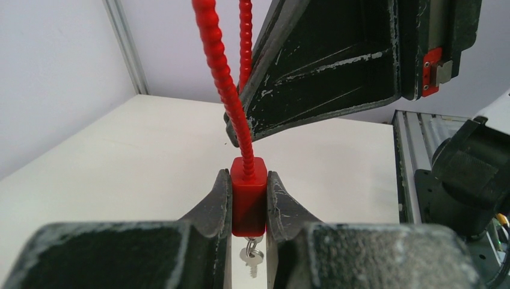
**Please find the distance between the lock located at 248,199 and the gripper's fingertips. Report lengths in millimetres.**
32 millimeters

